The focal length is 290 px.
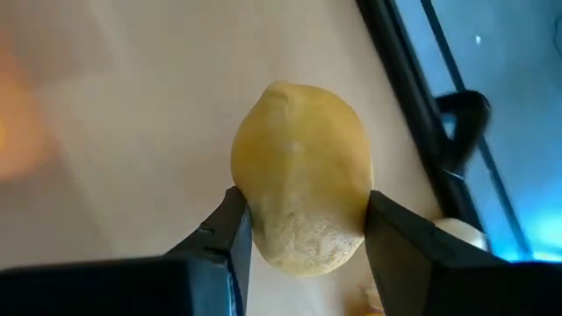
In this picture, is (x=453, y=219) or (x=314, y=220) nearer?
(x=314, y=220)

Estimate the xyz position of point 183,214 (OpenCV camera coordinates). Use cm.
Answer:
(-6.4, 3.7, 18.6)

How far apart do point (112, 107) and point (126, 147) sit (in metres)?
0.026

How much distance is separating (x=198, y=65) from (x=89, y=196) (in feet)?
0.352

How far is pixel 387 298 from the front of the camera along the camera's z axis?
82 millimetres

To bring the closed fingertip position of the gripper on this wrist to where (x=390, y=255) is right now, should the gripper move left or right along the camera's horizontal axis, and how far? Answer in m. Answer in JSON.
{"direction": "right", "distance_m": 0.020}

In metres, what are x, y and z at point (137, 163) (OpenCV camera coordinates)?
(-0.090, 0.004, 0.178)

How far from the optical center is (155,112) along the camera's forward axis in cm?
18.4

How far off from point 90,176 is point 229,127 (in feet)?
0.297

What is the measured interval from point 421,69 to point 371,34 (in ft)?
0.176

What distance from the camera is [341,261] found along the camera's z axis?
102mm

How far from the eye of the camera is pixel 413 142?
10.26 inches

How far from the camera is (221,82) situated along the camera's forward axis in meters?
0.201

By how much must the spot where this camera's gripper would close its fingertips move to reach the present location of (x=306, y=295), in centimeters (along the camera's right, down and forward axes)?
(0.9, 8.5, 10.4)

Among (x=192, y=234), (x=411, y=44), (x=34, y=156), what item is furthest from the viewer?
(x=411, y=44)

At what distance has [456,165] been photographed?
0.790ft

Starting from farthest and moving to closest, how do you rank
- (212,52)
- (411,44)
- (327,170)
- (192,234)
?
(411,44), (212,52), (327,170), (192,234)

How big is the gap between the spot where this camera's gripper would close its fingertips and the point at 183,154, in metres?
0.111

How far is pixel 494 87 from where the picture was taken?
119.0 cm

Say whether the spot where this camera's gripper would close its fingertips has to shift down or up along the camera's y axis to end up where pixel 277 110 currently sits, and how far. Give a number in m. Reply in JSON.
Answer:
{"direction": "up", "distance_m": 0.035}

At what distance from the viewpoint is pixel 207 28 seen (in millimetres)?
200

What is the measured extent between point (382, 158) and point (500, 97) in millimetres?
1312

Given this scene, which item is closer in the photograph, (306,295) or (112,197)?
(112,197)

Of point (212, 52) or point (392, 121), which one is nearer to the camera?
point (212, 52)

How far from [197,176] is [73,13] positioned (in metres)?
0.124

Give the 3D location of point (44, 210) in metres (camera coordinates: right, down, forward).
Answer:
(-0.134, 0.030, 0.159)

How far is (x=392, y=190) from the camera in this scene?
0.814 feet
